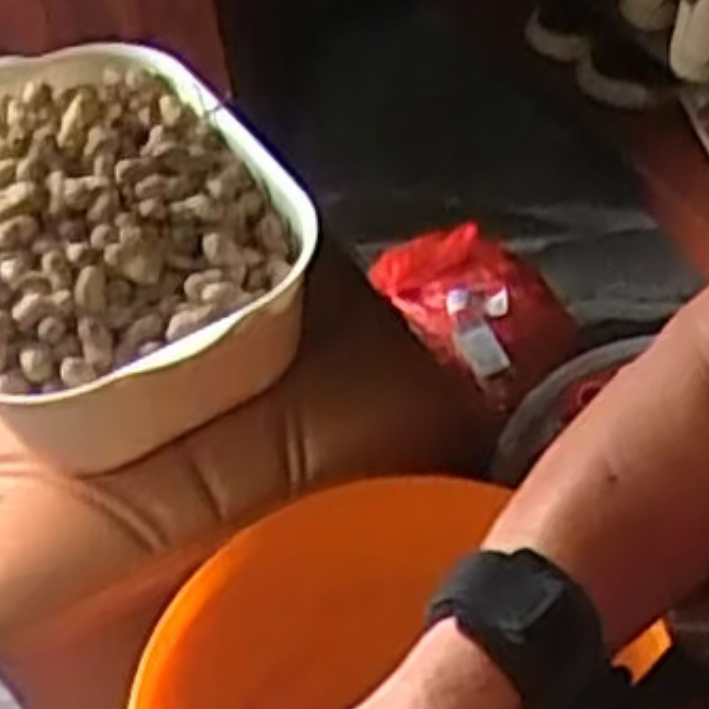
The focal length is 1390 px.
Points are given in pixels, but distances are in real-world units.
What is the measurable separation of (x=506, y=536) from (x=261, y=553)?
0.42 m

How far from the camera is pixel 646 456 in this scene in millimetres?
447

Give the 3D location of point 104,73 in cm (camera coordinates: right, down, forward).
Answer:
(-19.1, -21.7, 107.7)

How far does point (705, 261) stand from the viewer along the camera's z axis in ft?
5.57

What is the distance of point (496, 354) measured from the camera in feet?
4.30

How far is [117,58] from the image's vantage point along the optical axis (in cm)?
108.7

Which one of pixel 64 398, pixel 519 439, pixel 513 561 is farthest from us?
pixel 519 439

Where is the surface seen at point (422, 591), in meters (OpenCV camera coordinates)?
(0.048, 0.167, 0.983)

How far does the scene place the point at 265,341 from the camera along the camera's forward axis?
0.85m

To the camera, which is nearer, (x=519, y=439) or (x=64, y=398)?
(x=64, y=398)

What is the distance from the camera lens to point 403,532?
91.8cm

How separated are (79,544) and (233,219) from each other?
0.23m

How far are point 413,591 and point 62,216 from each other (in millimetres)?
352

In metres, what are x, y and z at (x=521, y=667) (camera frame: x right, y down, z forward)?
(0.050, 0.094, 0.417)

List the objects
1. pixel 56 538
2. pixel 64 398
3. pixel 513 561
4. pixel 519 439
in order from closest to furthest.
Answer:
1. pixel 513 561
2. pixel 64 398
3. pixel 56 538
4. pixel 519 439

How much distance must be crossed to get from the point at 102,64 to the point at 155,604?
1.424 ft

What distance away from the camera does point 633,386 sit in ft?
1.57

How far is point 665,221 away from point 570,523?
4.535 ft

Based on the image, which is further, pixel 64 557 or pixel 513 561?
pixel 64 557

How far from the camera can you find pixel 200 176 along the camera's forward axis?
929 mm

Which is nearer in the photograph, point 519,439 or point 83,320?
point 83,320

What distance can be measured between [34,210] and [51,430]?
164mm

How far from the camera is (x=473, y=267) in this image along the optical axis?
1393 millimetres
